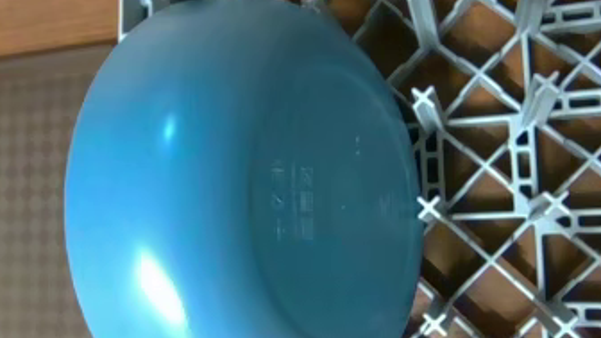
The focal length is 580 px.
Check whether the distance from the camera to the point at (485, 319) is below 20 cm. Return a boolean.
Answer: false
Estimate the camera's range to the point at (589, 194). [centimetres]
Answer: 33.1 cm
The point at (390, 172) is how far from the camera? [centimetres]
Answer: 27.7 cm
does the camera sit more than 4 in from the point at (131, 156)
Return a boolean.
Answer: true
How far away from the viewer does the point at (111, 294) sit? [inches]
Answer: 7.5 in
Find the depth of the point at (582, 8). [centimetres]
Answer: 33.8 cm
